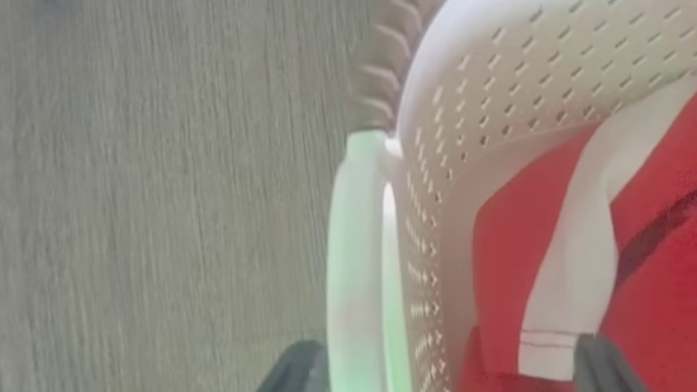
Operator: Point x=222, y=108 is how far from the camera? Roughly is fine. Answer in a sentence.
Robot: Seen from the camera, point x=222, y=108 lies at a depth of 0.31 metres.
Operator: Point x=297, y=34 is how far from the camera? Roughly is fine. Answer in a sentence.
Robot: Seen from the camera, point x=297, y=34 lies at a depth of 0.31 metres.
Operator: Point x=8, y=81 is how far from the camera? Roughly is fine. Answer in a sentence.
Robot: Seen from the camera, point x=8, y=81 lies at a depth of 0.32 metres.
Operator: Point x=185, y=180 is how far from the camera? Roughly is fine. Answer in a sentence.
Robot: Seen from the camera, point x=185, y=180 lies at a depth of 0.30 metres.
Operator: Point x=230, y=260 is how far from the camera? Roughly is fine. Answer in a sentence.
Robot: Seen from the camera, point x=230, y=260 lies at a depth of 0.30 metres.
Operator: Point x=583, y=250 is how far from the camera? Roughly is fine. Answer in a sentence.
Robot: Seen from the camera, point x=583, y=250 lies at a depth of 0.22 metres.
